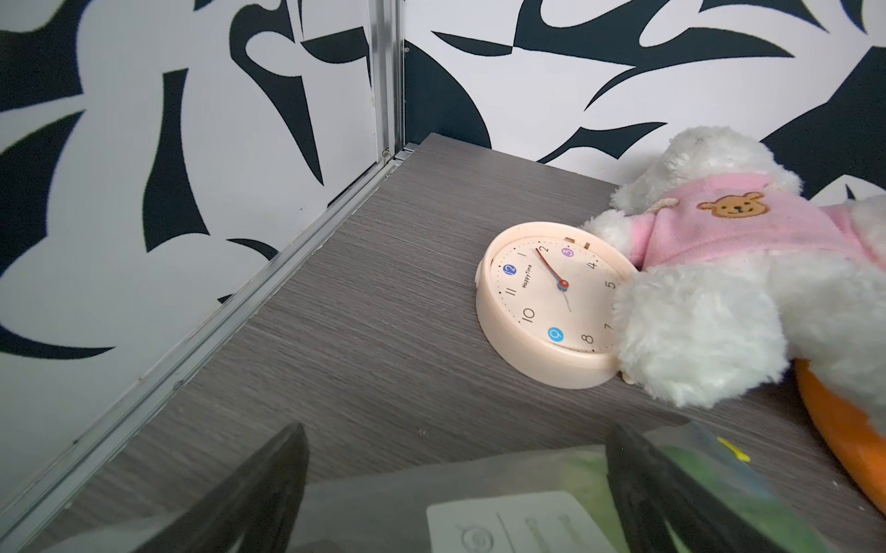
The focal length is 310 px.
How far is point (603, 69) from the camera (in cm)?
34.2
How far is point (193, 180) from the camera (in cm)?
23.3
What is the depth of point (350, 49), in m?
0.352
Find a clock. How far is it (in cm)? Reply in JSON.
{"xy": [552, 302], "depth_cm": 20.4}
